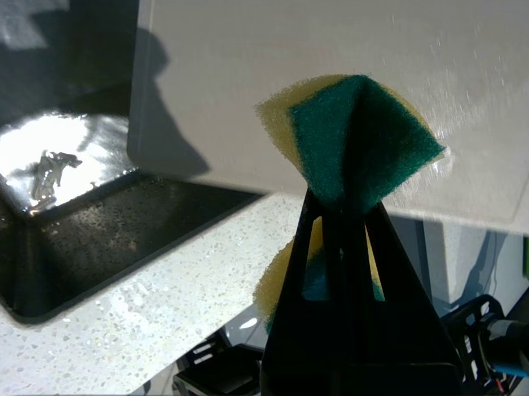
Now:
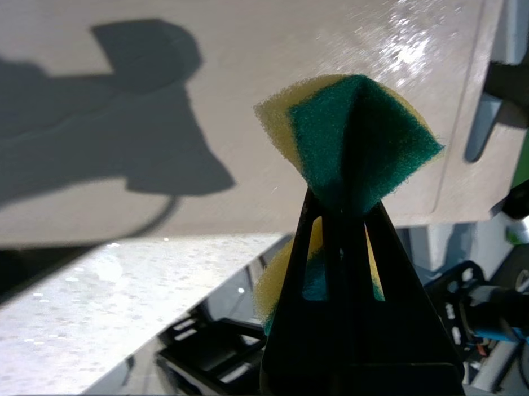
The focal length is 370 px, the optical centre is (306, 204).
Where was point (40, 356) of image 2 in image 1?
[95, 358]
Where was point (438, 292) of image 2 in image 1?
[456, 323]
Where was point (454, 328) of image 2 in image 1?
[473, 361]
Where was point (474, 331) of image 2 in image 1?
[492, 365]
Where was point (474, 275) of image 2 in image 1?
[491, 309]
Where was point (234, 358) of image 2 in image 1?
[250, 383]
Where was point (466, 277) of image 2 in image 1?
[483, 311]
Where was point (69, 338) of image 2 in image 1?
[120, 343]
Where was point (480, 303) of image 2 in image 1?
[498, 337]
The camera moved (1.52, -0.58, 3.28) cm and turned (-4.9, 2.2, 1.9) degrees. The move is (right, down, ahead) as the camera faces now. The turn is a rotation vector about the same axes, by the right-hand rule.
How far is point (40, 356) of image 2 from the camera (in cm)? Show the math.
Same point in image 1: (95, 358)
Lens distortion: small
With the camera's turn undone = (95, 358) rotated by (4.9, -2.2, -1.9) degrees = (88, 332)
Disparity in x = 88 - 40 = 48 px
Pixels from centre = 88 - 306 = -218 px
Depth = (focal length · move right - pixels from centre · move ahead) / disparity = (370 · 1.52 - (-218) · 3.28) / 48 = (562.4 - (-715.04)) / 48 = 1277.44 / 48 = 26.6 cm
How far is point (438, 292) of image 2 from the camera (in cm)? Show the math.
Same point in image 1: (456, 323)
Lens distortion: small
With the camera's turn undone = (456, 323) rotated by (4.9, -2.2, -1.9) degrees = (440, 283)
Disparity in y = 283 - 292 = -9 px, too small to triangulate
Depth ≈ 60.7 cm
